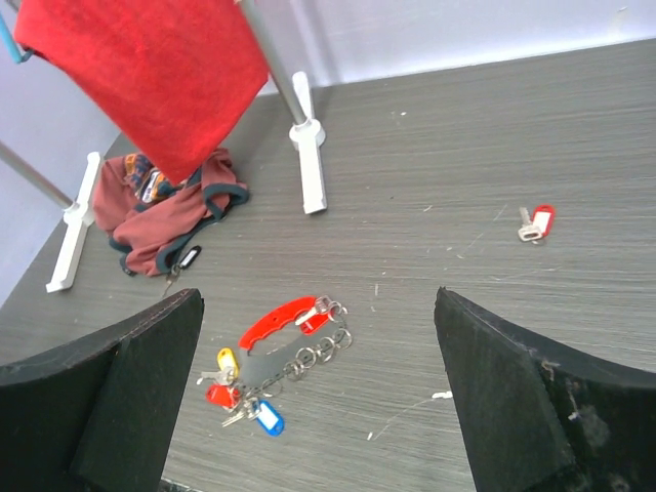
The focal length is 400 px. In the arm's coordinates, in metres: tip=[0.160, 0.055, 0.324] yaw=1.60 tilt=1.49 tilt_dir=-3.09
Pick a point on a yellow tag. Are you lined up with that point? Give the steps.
Yellow tag: pixel (227, 359)
Going straight down, the gripper lands at: (427, 444)
Error right in the image ≈ -0.239 m
Error up in the image ≈ 0.116 m
Image right, in the arm's axes = (cos(yaw), sin(yaw)) = (cos(1.60), sin(1.60)) = (-0.029, 1.000)
Image up, in the arm's axes = (-sin(yaw), cos(yaw)) = (-1.000, -0.029)
Move = error right · image right + error up · image up = -0.239 · (-0.029, 1.000) + 0.116 · (-1.000, -0.029) = (-0.109, -0.242) m
Goal = tip + move = (0.160, 0.055) + (-0.109, -0.242) = (0.051, -0.187) m
Distance to move = √((-0.109)² + (-0.242)²) = 0.265 m
Lined up (within 0.02 m)? 0.265 ≥ 0.02, so no
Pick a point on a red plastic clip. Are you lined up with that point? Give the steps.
Red plastic clip: pixel (285, 315)
Going straight down, the gripper lands at: (427, 444)
Error right in the image ≈ -0.158 m
Error up in the image ≈ 0.166 m
Image right, in the arm's axes = (cos(yaw), sin(yaw)) = (cos(1.60), sin(1.60)) = (-0.029, 1.000)
Image up, in the arm's axes = (-sin(yaw), cos(yaw)) = (-1.000, -0.029)
Move = error right · image right + error up · image up = -0.158 · (-0.029, 1.000) + 0.166 · (-1.000, -0.029) = (-0.161, -0.163) m
Goal = tip + move = (0.160, 0.055) + (-0.161, -0.163) = (-0.001, -0.108) m
Distance to move = √((-0.161)² + (-0.163)²) = 0.229 m
Lined up (within 0.02 m)? 0.229 ≥ 0.02, so no
